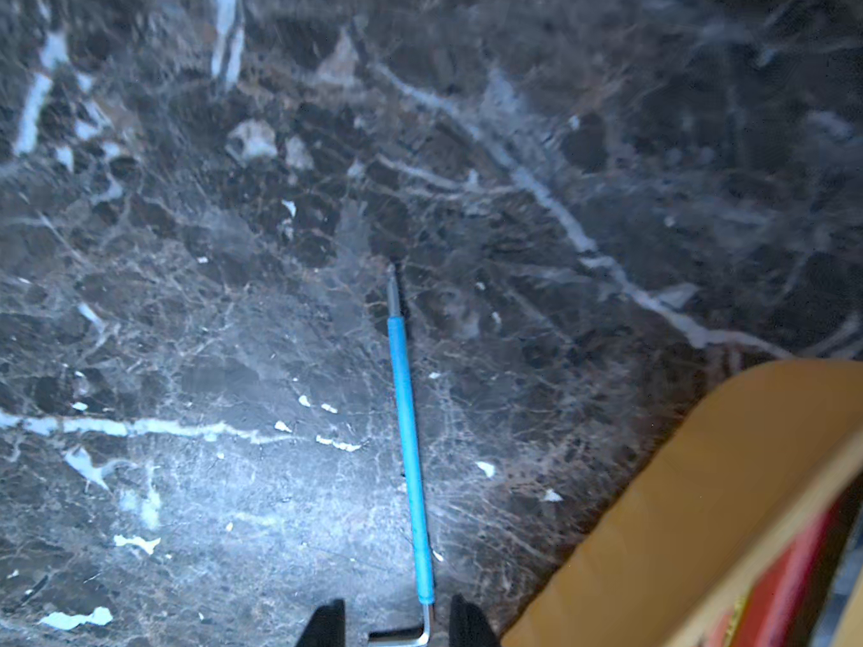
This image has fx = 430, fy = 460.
How far are the fingers' ends from the thin hex key at (408, 447), in metres? ~0.074 meters.
